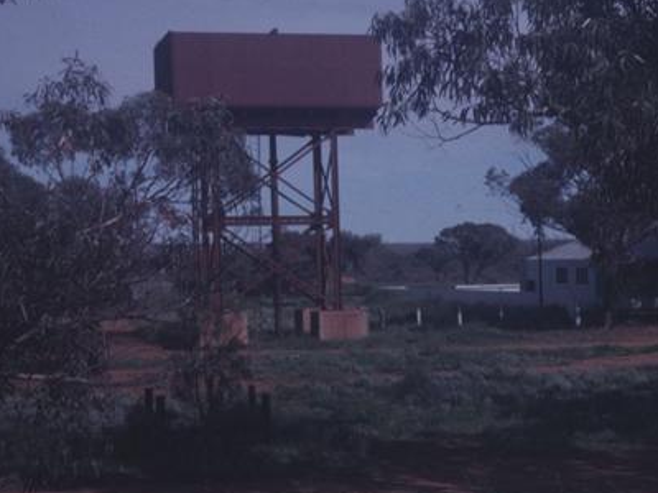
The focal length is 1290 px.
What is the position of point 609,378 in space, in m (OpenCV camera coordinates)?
(5.81, 2.75, 26.38)

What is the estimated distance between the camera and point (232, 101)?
67.5 feet

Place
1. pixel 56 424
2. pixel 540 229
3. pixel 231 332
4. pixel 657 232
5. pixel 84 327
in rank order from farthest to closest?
pixel 540 229
pixel 657 232
pixel 231 332
pixel 56 424
pixel 84 327

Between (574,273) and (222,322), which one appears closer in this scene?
(222,322)

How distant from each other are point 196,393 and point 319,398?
6.24 metres

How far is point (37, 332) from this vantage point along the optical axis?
8505 mm

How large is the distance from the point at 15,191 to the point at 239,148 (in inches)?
189

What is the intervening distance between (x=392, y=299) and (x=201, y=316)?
149 feet

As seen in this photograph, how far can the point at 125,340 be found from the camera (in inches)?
593

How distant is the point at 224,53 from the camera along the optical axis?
1978 centimetres

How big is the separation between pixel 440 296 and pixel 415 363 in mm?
29066

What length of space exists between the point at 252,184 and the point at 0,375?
6.11 meters

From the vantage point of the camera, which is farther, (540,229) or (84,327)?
(540,229)

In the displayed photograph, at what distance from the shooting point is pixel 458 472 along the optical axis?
16.0 metres

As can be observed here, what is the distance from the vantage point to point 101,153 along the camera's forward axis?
1080 cm

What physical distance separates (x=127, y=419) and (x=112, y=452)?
2.95 ft

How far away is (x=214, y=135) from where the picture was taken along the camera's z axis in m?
13.0

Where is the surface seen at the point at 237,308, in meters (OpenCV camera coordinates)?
(-1.17, 0.79, 16.63)

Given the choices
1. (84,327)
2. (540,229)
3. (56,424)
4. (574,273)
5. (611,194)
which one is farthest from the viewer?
(574,273)

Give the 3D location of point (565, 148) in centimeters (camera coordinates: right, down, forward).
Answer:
(307, -128, 1659)

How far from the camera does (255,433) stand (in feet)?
58.2

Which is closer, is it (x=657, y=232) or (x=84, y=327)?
(x=84, y=327)

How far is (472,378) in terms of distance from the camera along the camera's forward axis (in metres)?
26.5
